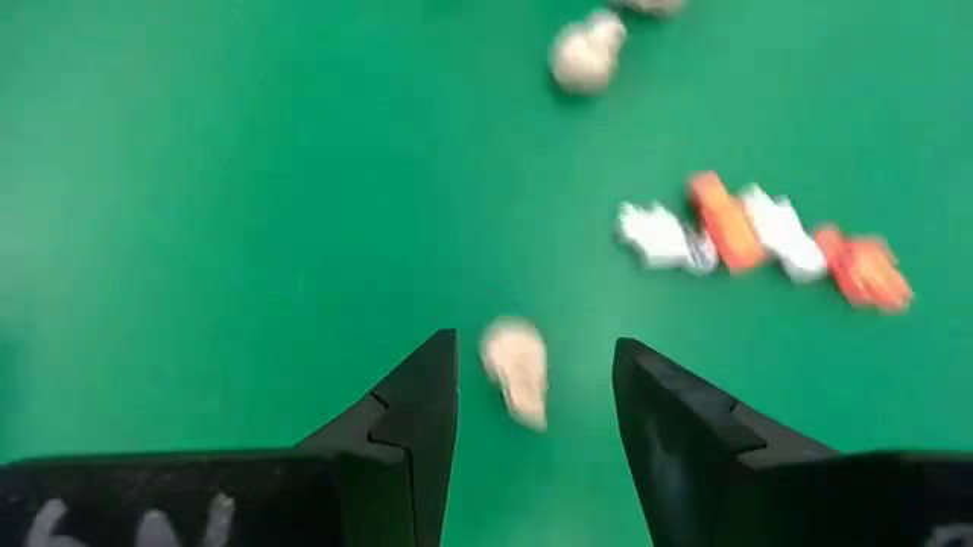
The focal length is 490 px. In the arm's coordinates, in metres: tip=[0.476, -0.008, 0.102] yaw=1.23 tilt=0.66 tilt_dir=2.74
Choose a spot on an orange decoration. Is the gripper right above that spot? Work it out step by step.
Orange decoration: pixel (727, 227)
Where the gripper would land: (507, 386)
Error right in the picture: about 0.091 m
Error up in the picture: about 0.064 m
Picture right, in the arm's axes = (cos(yaw), sin(yaw)) = (cos(1.23), sin(1.23)) = (0.334, 0.942)
Picture up, in the arm's axes = (-sin(yaw), cos(yaw)) = (-0.942, 0.334)
Move = error right * picture right + error up * picture up = 0.091 * (0.334, 0.942) + 0.064 * (-0.942, 0.334) = (-0.030, 0.107) m
Target = tip + move = (0.476, -0.008) + (-0.030, 0.107) = (0.446, 0.099) m
Distance to move = sqrt((-0.030)^2 + 0.107^2) = 0.111 m
Lined up (within 0.02 m)? 0.111 >= 0.02, so no
